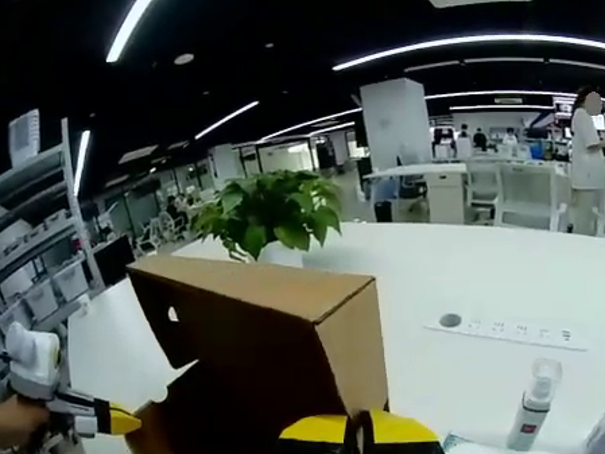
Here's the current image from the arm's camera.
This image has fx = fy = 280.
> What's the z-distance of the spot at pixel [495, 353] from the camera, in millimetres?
Around 311 millimetres.
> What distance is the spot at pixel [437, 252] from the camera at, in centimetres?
Close to 71.5 centimetres.
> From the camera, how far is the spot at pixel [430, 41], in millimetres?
Roughly 3083 millimetres from the viewpoint.
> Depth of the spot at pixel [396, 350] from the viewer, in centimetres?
Approximately 39.0 centimetres.
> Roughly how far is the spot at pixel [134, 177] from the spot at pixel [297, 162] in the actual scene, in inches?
153.7 inches or so.
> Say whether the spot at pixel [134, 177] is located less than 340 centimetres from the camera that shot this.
No
